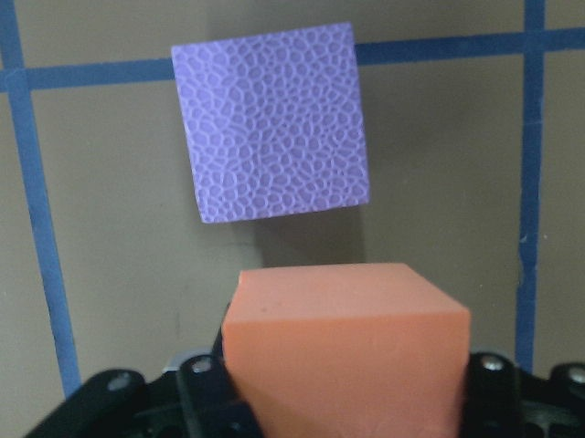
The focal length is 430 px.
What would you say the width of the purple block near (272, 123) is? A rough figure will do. 57 millimeters
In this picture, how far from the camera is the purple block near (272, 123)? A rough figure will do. 138 millimeters
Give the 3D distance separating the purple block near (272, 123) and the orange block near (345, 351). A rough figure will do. 74 millimeters
